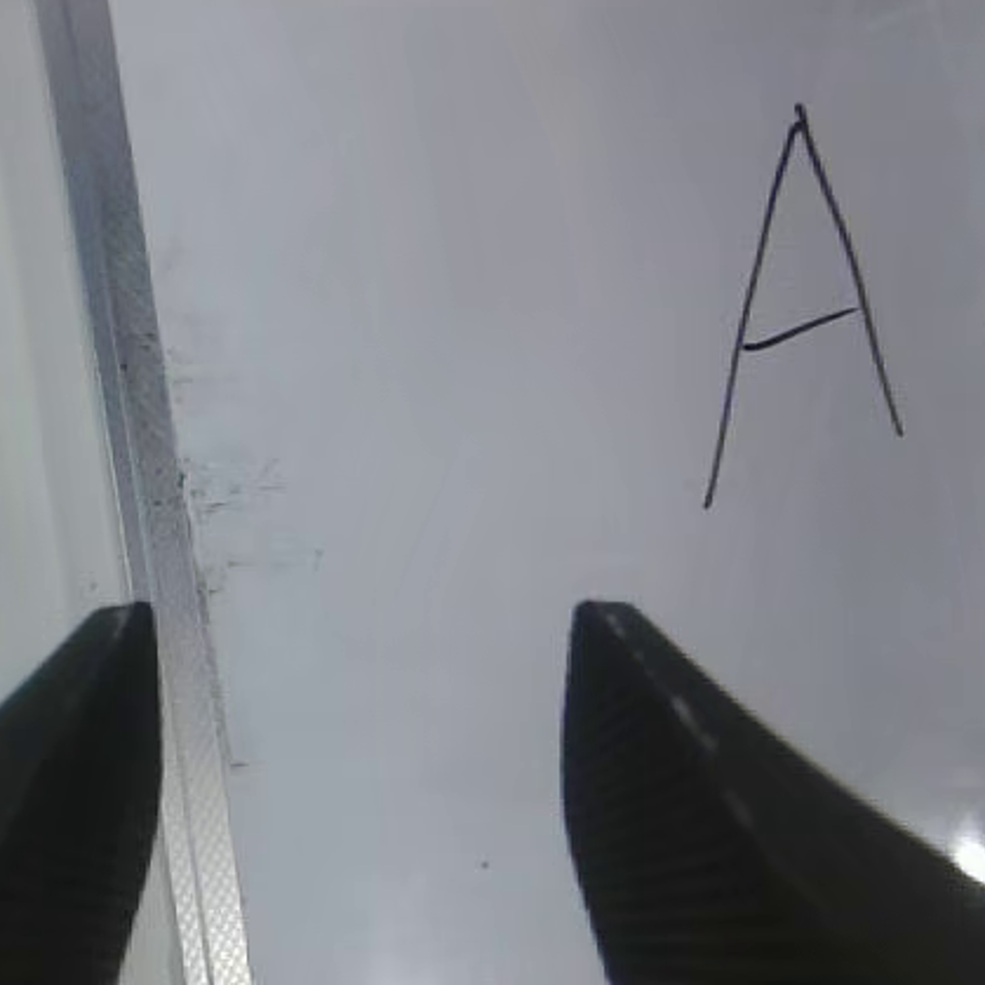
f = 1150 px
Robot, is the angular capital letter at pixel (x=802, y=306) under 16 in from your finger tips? yes
